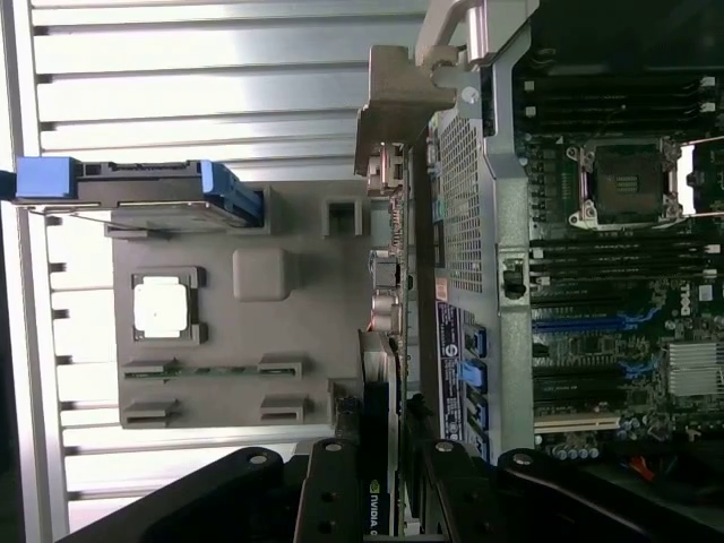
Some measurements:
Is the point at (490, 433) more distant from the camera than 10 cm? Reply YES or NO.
YES
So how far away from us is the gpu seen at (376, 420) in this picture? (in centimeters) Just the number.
13.5
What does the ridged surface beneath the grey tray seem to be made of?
Shiny metal
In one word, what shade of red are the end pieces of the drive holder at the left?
Blue
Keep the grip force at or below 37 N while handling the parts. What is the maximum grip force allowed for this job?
37 N
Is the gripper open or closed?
The gripper is closed on a circuit card.
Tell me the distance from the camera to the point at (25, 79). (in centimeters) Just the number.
37.4
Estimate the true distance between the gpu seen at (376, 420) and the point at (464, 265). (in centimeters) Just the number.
16.7
